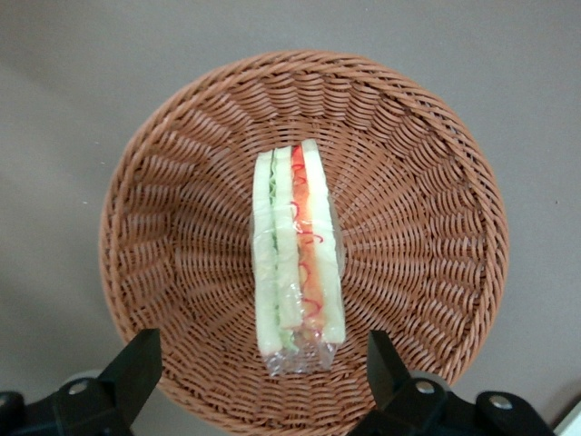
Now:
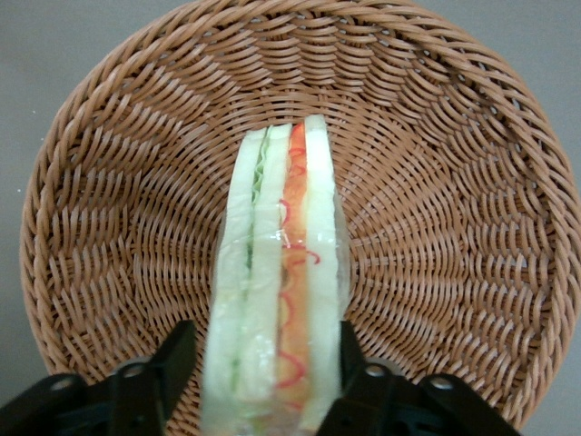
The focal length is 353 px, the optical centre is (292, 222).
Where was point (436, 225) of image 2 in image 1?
[404, 218]
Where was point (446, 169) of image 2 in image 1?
[410, 175]
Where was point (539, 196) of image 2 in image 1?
[473, 194]
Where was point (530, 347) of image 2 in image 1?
[474, 304]
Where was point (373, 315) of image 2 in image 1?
[360, 288]
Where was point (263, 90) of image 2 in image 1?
[271, 121]
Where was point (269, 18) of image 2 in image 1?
[275, 75]
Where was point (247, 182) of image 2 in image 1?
[265, 191]
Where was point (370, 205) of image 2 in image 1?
[354, 204]
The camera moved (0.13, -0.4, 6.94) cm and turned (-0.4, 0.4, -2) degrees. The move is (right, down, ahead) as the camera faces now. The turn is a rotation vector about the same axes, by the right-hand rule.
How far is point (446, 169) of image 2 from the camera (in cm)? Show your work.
Same point in image 1: (410, 175)
Lens distortion: small
Without the rotation = (410, 175) rotated by (0.4, -0.4, 2) degrees = (409, 177)
Parallax in x = 409 − 446 = -37 px
Pixels from centre = 409 − 292 = 117 px
Depth = (focal length × move right − pixels from centre × move ahead) ÷ parallax = (353 × 0.13 − 117 × 6.94) ÷ (-37) = (45.89 − 811.98) ÷ (-37) = -766.09 ÷ (-37) = 20.7 cm
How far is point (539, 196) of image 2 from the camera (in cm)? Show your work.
Same point in image 1: (473, 194)
Lens distortion: small
Without the rotation = (473, 194) rotated by (0.4, -0.4, 2) degrees = (471, 198)
Parallax in x = 471 − 539 = -68 px
Pixels from centre = 471 − 292 = 179 px
Depth = (focal length × move right − pixels from centre × move ahead) ÷ parallax = (353 × 0.13 − 179 × 6.94) ÷ (-68) = (45.89 − 1242.26) ÷ (-68) = -1196.37 ÷ (-68) = 17.6 cm
